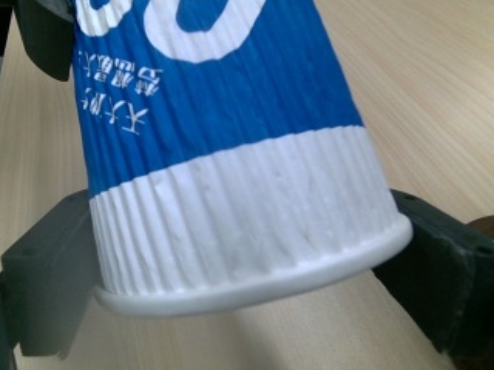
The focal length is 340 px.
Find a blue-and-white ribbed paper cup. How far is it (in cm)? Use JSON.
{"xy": [244, 211], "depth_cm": 5.7}
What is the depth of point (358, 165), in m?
0.064
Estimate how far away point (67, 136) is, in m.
0.250
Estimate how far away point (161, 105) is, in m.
0.061
